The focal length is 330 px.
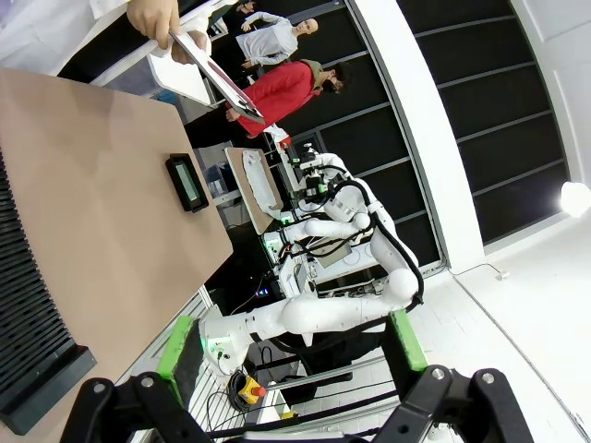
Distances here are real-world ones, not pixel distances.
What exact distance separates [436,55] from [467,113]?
1.00m

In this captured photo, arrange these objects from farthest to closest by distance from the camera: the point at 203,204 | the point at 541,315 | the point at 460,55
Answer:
the point at 460,55, the point at 541,315, the point at 203,204

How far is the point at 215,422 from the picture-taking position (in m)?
0.89

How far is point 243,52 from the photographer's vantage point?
278.5 centimetres

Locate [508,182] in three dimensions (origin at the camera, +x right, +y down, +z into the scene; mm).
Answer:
(3476, -721, 4675)

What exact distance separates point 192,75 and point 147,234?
109.9 cm

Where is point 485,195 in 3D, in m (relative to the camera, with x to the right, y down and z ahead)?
(3.057, -0.503, 4.790)

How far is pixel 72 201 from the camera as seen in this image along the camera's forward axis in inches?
20.27

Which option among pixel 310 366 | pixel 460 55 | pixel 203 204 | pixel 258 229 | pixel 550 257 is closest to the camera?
pixel 203 204

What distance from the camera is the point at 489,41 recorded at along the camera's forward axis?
13.355 feet

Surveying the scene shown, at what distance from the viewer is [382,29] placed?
4030 mm

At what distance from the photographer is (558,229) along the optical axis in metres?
4.39

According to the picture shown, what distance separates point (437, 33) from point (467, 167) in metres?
2.14

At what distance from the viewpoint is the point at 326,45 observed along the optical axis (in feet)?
14.56

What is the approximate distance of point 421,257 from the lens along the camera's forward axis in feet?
17.30

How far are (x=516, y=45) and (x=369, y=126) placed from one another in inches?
117.06

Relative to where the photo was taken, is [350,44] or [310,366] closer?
[310,366]

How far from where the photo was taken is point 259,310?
3.546ft

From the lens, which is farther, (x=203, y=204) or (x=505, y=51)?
(x=505, y=51)

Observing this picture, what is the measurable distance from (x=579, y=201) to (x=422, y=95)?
271.9 cm

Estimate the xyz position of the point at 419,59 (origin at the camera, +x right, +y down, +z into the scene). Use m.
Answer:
(1.756, -2.361, 4.108)

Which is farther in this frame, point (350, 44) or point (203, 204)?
point (350, 44)

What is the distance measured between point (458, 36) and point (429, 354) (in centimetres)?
456.3
